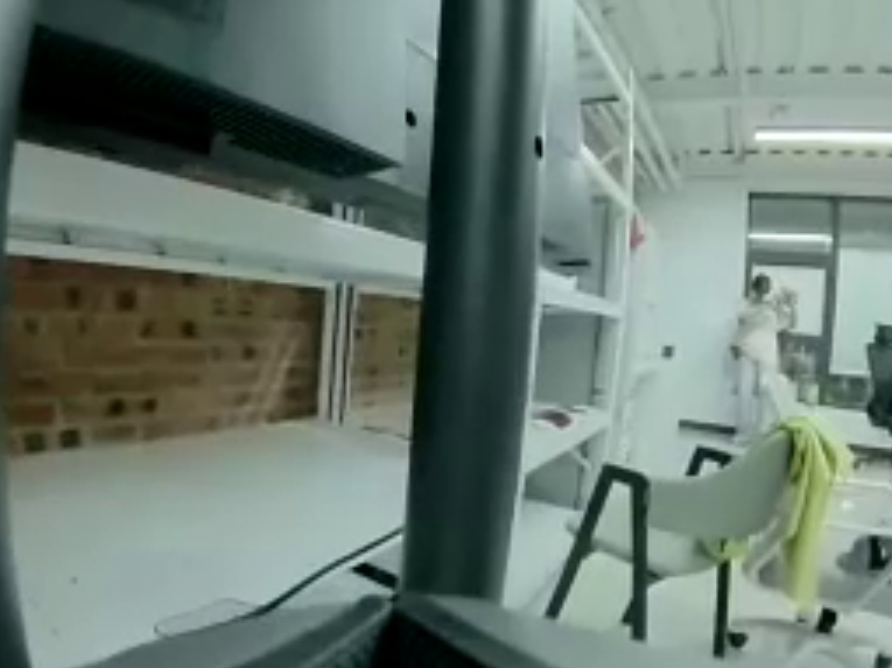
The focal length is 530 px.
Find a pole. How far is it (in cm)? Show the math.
Location: (473, 138)
Endpoints: (433, 93), (542, 99)
Size in pixels = sqrt((542 - 433)^2 + (99 - 93)^2) = 109 px
True size: about 4.5 cm
Depth = focal length * true size / size in pixels = 530 * 4.5 / 109 = 21.9 cm
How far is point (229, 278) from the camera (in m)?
1.294
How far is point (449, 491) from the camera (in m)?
0.203
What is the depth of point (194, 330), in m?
1.224
